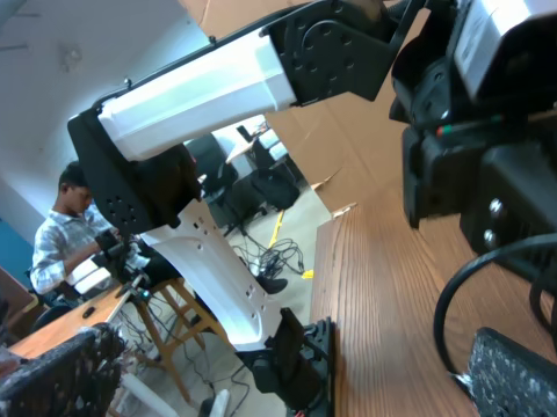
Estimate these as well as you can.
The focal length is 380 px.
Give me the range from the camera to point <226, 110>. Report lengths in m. 0.290
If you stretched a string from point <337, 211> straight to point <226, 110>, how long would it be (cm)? 77.4
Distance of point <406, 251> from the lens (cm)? 70.7
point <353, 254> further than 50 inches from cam no
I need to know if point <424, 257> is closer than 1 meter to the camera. yes
